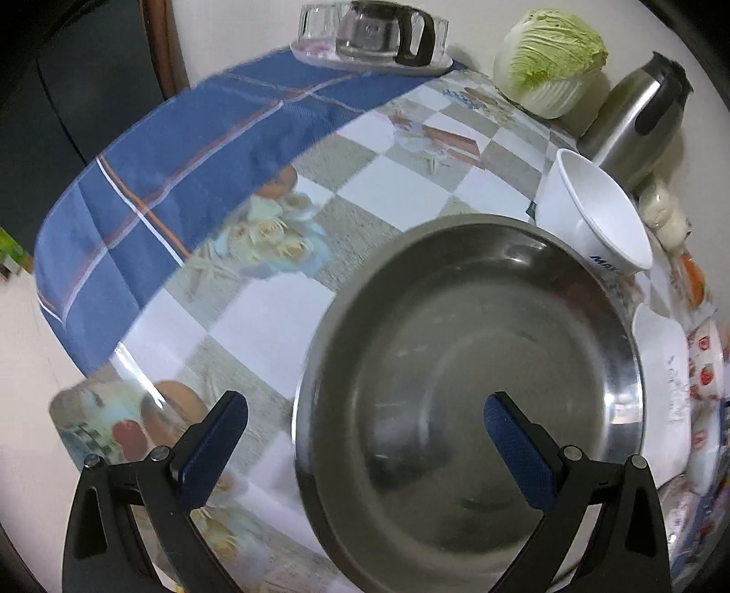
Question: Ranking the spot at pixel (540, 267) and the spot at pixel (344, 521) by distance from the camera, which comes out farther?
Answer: The spot at pixel (540, 267)

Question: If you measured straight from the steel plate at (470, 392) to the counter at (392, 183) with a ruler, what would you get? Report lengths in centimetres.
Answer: 15.4 centimetres

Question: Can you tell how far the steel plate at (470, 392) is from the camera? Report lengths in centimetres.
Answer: 14.4 centimetres

